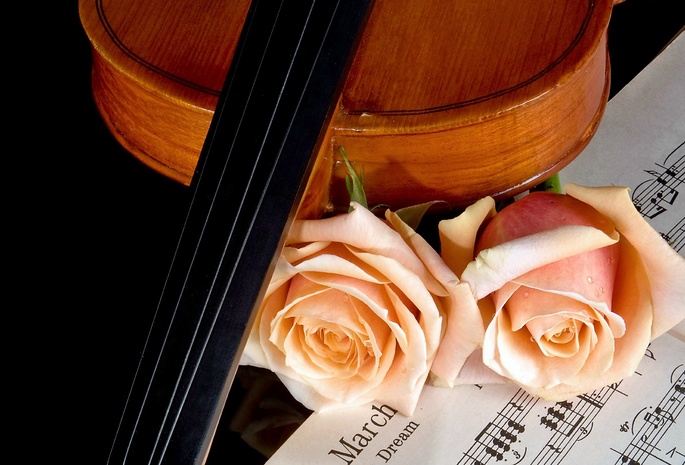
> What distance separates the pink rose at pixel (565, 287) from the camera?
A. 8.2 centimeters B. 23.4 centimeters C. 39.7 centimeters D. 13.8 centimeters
C
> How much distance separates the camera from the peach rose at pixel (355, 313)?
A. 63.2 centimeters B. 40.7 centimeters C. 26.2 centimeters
B
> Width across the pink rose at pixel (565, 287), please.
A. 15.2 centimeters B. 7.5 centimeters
B
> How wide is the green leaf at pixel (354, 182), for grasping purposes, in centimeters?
0.6 centimeters
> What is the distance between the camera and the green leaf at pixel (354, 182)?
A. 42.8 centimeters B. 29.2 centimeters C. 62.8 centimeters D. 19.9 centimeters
A
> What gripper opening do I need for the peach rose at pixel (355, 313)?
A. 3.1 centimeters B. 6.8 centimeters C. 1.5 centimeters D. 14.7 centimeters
B
